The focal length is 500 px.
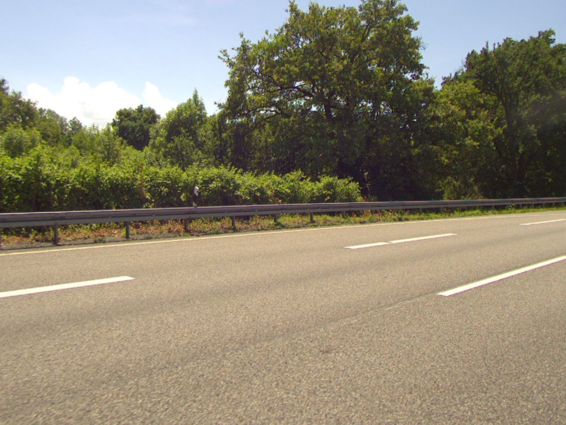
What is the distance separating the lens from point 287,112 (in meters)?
38.0

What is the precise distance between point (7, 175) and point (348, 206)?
12.4 metres

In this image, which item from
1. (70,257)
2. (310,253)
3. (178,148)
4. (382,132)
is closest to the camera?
(70,257)

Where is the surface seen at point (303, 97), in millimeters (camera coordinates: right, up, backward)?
(1714, 9713, -43876)

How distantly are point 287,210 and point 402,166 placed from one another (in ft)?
71.3

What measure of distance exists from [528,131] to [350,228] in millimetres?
33838

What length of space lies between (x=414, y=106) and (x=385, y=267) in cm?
2482

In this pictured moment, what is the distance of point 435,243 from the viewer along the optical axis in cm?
1302

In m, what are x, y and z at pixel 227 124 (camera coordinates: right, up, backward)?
(-4.38, 6.53, -38.29)

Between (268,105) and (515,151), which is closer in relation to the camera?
(268,105)

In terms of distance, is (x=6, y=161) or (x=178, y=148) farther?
(x=178, y=148)

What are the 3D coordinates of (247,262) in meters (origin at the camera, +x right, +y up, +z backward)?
(-0.66, -0.88, -9.23)

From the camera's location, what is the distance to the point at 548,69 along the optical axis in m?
48.2

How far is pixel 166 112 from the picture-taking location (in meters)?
39.0

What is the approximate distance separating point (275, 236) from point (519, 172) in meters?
43.4

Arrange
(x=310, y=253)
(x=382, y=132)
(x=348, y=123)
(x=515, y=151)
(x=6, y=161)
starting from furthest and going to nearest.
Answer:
(x=515, y=151) → (x=348, y=123) → (x=382, y=132) → (x=6, y=161) → (x=310, y=253)

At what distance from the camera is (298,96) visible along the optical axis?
40.8 m

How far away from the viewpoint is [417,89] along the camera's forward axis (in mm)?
33521

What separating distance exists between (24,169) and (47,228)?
1.75m

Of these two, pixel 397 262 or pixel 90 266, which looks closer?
pixel 90 266

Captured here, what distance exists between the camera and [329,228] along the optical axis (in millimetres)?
16822

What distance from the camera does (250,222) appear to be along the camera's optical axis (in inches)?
679

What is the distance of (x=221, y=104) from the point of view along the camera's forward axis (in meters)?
37.4
